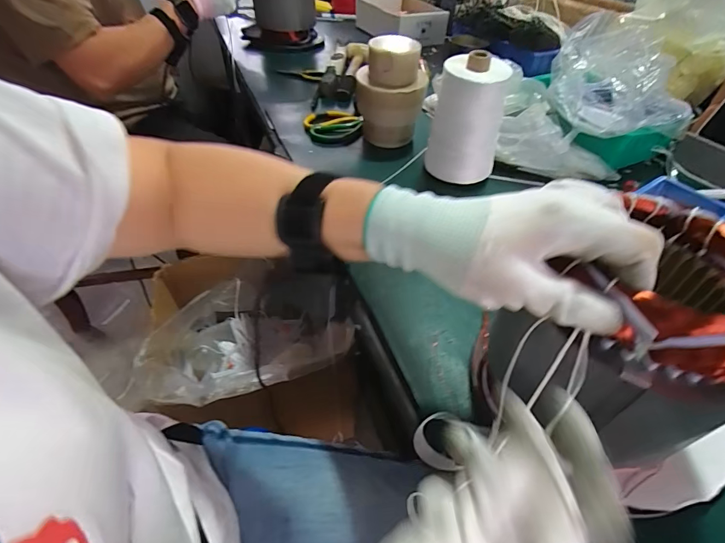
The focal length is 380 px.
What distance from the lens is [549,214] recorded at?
200 millimetres

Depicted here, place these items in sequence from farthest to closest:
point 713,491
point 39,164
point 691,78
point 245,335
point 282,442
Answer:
1. point 245,335
2. point 691,78
3. point 282,442
4. point 713,491
5. point 39,164

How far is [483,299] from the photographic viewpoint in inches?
8.33

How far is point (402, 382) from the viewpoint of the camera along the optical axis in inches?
14.22

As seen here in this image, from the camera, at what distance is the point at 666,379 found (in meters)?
0.205

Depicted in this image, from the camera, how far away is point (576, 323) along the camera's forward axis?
204 mm

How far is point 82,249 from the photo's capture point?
0.781 feet

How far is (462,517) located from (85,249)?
253 mm

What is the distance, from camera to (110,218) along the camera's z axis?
0.242 meters

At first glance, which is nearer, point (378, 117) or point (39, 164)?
point (39, 164)

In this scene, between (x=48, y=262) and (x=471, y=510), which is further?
(x=48, y=262)

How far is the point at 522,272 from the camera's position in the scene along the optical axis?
196mm

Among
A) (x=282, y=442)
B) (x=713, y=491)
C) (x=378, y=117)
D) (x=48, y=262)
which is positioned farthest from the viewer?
(x=378, y=117)

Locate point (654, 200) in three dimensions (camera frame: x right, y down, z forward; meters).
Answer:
(0.207, -0.050, 0.263)

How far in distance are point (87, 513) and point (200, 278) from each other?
780mm

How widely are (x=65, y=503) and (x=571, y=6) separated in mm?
1259

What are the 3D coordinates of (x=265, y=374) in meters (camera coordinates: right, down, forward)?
(-0.168, 0.179, 0.679)

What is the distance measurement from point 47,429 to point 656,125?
75.8 cm

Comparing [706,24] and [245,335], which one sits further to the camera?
[245,335]

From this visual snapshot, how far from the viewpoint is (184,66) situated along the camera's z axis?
3.900 feet

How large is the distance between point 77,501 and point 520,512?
0.621 feet

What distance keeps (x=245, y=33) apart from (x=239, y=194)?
1.004 m

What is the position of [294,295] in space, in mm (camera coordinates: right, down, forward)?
(-166, 59, 956)
